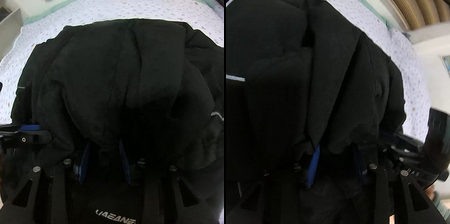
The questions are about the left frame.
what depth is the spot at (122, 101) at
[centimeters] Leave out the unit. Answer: 10.9
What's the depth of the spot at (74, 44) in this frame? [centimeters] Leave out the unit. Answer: 13.0
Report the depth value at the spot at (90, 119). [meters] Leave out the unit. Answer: 0.110
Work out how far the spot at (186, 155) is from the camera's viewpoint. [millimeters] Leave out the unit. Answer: 80
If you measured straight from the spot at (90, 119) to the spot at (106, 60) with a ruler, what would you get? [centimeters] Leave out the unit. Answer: 7.3
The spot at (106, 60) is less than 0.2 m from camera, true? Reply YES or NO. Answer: YES
